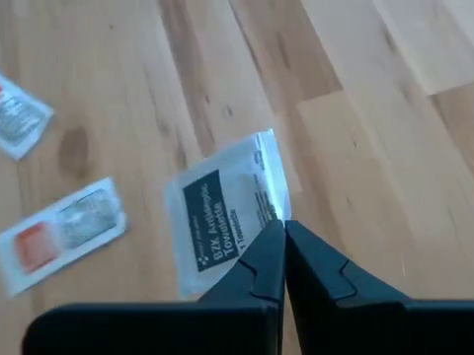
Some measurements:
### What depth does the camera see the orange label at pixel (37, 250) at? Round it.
about 15 centimetres

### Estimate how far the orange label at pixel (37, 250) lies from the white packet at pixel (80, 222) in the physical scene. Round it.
about 2 centimetres

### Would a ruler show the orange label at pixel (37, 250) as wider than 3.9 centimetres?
no

